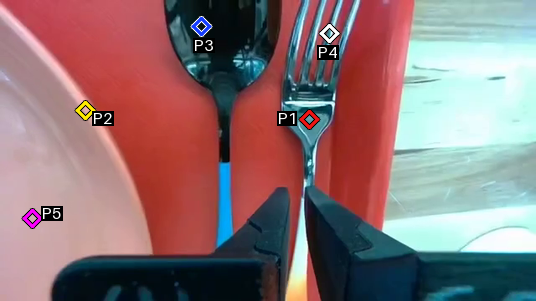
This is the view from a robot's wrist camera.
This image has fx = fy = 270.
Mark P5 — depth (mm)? 116 millimeters
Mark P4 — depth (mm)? 116 millimeters
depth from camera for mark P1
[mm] 126 millimeters
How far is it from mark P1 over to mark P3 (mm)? 60 millimeters
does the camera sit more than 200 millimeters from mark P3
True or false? false
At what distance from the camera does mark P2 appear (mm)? 104 millimeters
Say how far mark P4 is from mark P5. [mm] 150 millimeters
